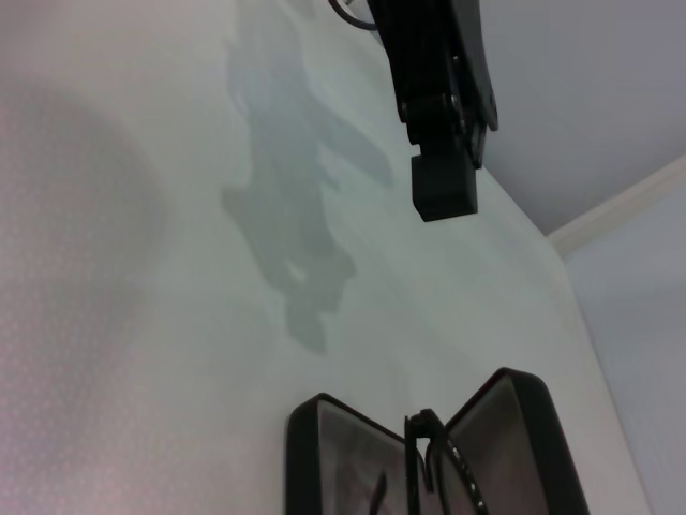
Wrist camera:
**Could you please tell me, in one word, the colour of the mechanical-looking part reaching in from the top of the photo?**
Black

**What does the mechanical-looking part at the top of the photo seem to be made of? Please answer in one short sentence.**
It seems to be made of hard plastic or metal.

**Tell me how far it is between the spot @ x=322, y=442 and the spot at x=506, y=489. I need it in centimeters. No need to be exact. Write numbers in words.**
seven centimetres

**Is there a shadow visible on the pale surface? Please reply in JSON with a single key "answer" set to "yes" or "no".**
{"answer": "yes"}

